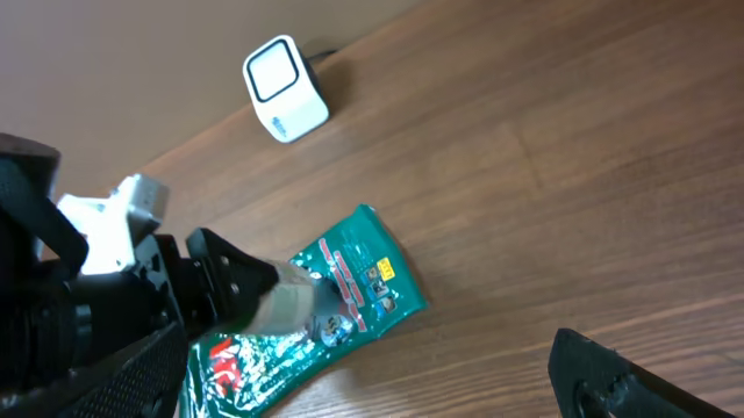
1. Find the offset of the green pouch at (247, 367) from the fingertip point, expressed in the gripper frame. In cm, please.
12.4cm to the left, then 23.4cm down, then 20.7cm forward.
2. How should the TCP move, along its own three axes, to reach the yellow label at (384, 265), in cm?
1.4cm to the right, then 12.6cm down, then 23.2cm forward.
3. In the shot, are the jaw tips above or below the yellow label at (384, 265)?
Below.
